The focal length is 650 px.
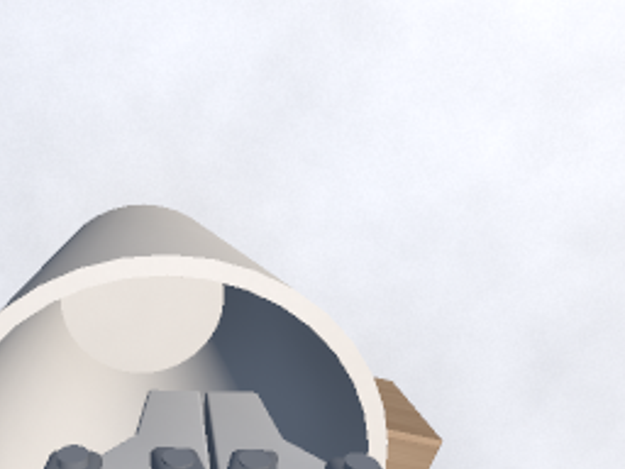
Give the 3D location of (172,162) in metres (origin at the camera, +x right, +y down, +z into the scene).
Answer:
(-0.037, -0.019, 0.169)

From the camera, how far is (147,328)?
0.572 feet

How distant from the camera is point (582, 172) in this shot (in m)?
0.202

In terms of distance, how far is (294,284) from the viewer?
187 mm

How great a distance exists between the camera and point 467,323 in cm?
20.5

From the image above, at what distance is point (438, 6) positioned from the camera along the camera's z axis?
7.04 inches

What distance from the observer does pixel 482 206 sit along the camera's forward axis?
0.196m

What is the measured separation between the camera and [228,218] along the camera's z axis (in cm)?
17.7

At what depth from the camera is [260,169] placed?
17.6cm
